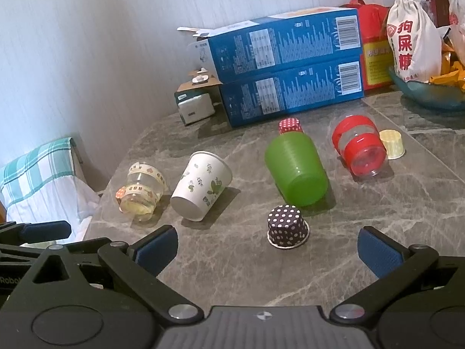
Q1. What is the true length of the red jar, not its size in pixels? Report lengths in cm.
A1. about 8.6 centimetres

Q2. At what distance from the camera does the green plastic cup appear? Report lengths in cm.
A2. about 33.8 centimetres

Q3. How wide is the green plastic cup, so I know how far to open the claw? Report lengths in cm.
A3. about 6.1 centimetres

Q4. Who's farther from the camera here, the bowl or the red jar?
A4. the bowl

